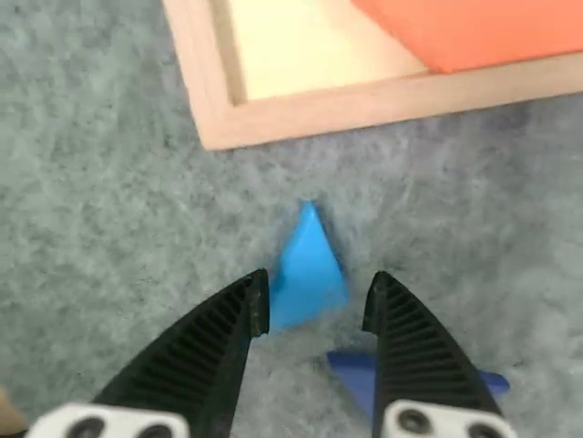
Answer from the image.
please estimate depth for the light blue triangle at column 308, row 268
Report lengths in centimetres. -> Approximately 12.5 centimetres.
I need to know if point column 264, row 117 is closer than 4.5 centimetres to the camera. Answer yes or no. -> No.
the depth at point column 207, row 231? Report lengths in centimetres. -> It's 12.5 centimetres away.
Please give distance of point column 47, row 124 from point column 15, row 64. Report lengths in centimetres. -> ~1.6 centimetres
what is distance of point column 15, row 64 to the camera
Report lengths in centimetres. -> Depth: 10.2 centimetres.
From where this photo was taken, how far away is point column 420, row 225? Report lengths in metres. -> Around 0.132 metres.
